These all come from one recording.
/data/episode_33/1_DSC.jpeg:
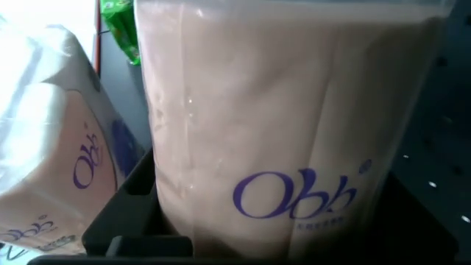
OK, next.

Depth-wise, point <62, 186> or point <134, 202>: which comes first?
Point <134, 202>

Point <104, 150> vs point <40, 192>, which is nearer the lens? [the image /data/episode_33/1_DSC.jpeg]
Point <40, 192>

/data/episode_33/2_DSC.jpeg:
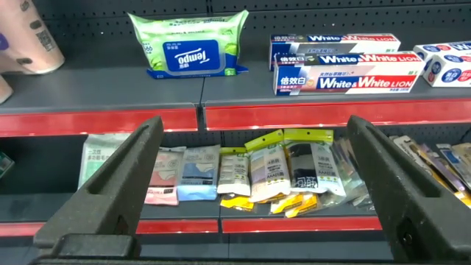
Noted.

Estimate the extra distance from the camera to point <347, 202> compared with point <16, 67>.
Approx. 21.6cm

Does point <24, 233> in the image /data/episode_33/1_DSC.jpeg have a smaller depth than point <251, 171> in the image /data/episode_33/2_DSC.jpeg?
Yes

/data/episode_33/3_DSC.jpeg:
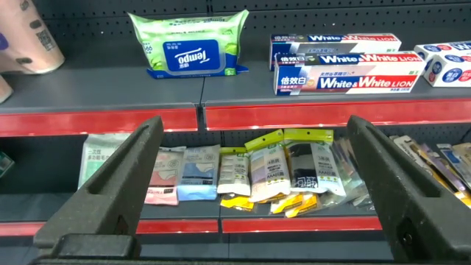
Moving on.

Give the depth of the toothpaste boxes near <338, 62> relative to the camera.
Approx. 35.9cm

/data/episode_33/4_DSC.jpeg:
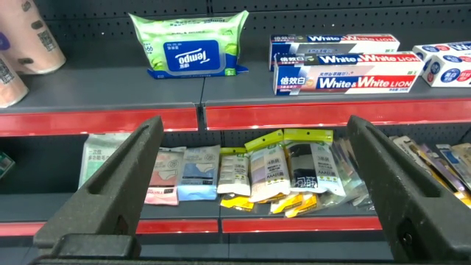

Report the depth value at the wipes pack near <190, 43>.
Approx. 40.3cm

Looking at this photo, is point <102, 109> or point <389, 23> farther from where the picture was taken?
Point <389, 23>

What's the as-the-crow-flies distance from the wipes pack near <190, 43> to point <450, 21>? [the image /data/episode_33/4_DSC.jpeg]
Approx. 62.6cm

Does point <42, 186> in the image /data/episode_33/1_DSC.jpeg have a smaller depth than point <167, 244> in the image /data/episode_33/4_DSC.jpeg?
Yes

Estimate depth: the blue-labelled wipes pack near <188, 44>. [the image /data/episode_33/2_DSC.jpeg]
Approx. 40.2cm

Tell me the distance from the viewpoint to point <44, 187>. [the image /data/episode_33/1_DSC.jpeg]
Approx. 12.1cm

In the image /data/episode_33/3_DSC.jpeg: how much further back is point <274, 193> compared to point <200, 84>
Approx. 22.8cm

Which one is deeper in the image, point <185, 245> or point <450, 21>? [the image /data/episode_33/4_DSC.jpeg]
Point <185, 245>

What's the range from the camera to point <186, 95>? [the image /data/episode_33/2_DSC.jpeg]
Approx. 41.1cm

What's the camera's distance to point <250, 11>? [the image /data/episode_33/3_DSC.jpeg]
Approx. 56.6cm

